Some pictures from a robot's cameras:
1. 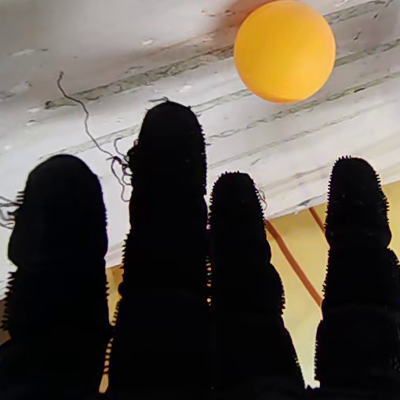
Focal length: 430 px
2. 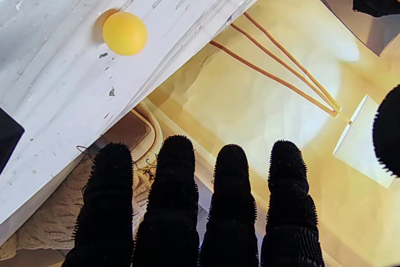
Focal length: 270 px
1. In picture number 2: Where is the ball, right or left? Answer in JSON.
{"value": "left"}
